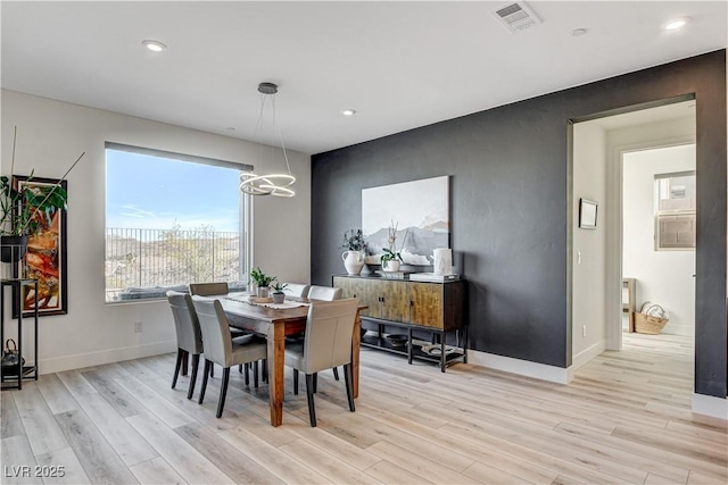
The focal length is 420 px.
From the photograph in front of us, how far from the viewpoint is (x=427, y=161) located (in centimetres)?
498

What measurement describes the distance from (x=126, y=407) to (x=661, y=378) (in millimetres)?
4750

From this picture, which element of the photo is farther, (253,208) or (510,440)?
(253,208)

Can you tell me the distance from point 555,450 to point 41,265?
4.66m

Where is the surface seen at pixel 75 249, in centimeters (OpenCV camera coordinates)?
(-296, 7, 427)

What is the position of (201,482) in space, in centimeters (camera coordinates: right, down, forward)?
(-86, 128, 221)

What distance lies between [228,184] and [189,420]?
11.2 feet

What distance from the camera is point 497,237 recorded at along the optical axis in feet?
14.1

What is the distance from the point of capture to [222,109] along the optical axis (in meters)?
4.41

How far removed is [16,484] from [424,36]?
357cm

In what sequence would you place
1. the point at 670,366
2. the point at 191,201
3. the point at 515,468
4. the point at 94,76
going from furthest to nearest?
the point at 191,201 → the point at 670,366 → the point at 94,76 → the point at 515,468

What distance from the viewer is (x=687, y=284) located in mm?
5895

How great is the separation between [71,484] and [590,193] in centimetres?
511

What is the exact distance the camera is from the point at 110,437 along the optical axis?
8.87ft

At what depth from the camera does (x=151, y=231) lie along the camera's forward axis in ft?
16.1

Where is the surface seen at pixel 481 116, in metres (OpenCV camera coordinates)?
(1.26, -1.35, 4.46)

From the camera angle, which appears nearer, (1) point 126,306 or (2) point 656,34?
(2) point 656,34

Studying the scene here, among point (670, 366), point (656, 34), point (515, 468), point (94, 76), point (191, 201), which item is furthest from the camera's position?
point (191, 201)

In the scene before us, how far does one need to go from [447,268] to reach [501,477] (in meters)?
2.44

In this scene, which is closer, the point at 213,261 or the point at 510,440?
the point at 510,440

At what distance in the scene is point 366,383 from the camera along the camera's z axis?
3846 mm

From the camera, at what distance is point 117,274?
4609mm

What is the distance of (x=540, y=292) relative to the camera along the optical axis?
398cm
